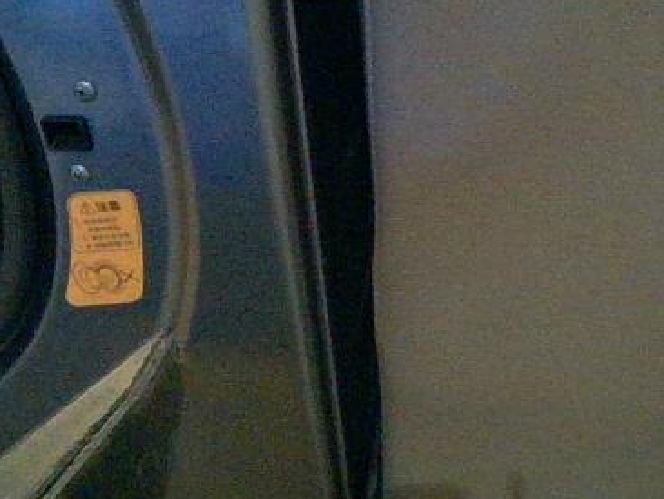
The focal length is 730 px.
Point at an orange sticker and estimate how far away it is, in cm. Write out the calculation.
Pixel: (106, 247)
Edges: (69, 248), (144, 248)
Size in the image = 144 - 69 = 75 px
Physical size ≈ 3.5 cm
Distance from the camera = focal length · physical size / size in the image = 730 · 3.5 / 75 = 34.1 cm
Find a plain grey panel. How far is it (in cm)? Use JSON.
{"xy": [659, 189], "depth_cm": 29.8}
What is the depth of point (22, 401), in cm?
37.5
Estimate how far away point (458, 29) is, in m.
0.270
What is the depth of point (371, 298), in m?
0.365
